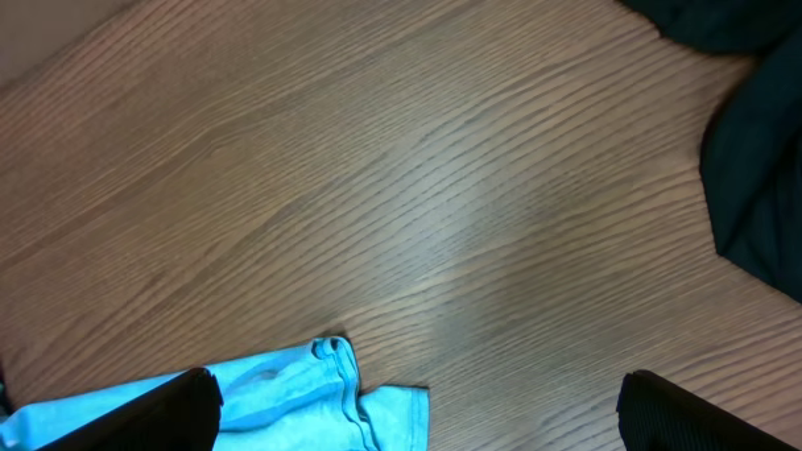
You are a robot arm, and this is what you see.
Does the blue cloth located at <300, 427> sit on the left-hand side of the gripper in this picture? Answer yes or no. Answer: yes
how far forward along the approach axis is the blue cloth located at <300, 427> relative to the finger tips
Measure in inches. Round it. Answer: approx. 9 inches
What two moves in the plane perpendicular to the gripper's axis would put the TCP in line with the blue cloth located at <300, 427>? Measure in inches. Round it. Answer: 5 inches to the left; 10 inches down
